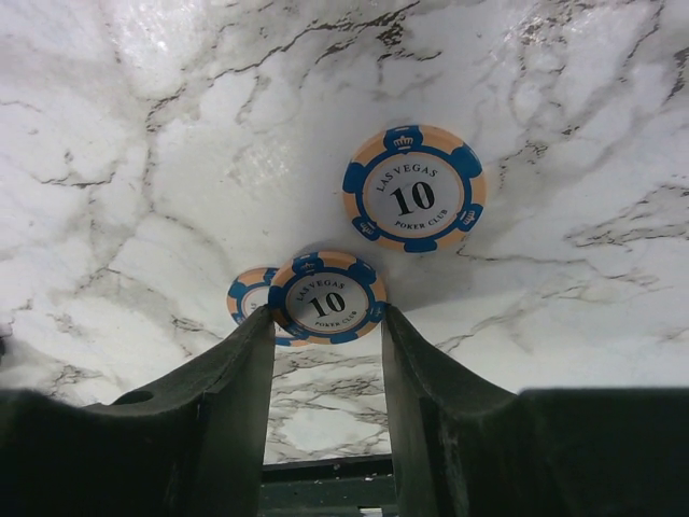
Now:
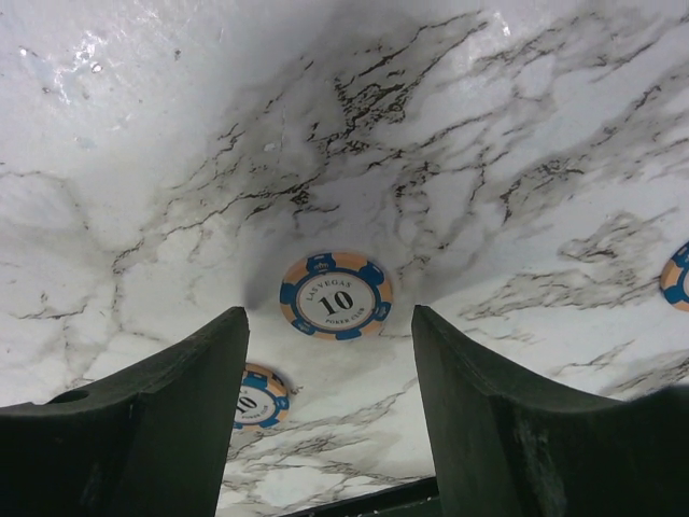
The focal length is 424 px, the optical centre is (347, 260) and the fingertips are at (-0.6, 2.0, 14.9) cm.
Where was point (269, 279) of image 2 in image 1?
[335, 158]
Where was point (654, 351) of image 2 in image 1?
out of view
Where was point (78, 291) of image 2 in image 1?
[106, 152]
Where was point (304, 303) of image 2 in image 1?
[373, 196]
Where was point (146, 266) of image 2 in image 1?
[186, 124]
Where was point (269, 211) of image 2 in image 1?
[347, 53]
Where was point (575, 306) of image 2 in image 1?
out of view
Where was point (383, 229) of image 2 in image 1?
[492, 98]
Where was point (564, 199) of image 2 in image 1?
out of view
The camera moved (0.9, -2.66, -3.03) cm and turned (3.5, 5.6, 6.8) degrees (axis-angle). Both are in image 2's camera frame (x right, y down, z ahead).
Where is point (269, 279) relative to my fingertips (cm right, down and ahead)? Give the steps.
Match in image 1: (335, 158)
Lens distortion: small
Without the rotation = (335, 158) rotated by (-3.5, -5.6, -6.8) degrees = (283, 189)
Shift in y = 189 - 279 = -90 px
Pixels from centre = 189 - 260 = -71 px
Depth = (focal length * move down - pixels from centre * move ahead) / shift = (424 * (-2.66) - (-71) * (-3.03)) / (-90) = (-1127.84 - 215.13) / (-90) = -1342.97 / (-90) = 14.9 cm
Right of the camera = (x - centre x) * depth / focal length = (269 - 347) * 14.9 / 424 = -2.7 cm
Down from the camera = (y - centre y) * depth / focal length = (279 - 260) * 14.9 / 424 = 0.7 cm
Offset = (right, down, depth) - fingertips = (-2.7, 0.7, 14.9) - (-0.6, 2.0, 14.9) = (-2.1, -1.3, 0.0) cm
Between the fingers? maybe
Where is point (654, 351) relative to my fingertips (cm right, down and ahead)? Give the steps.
Match in image 1: out of view, so can't triangulate
Depth by eye: about 17.4 cm
Right of the camera: about 12.8 cm
Down from the camera: about 3.8 cm
Offset = (right, down, depth) - fingertips = (12.8, 3.8, 17.4) - (-0.6, 2.0, 14.9) = (13.4, 1.8, 2.5) cm
Between the fingers? no
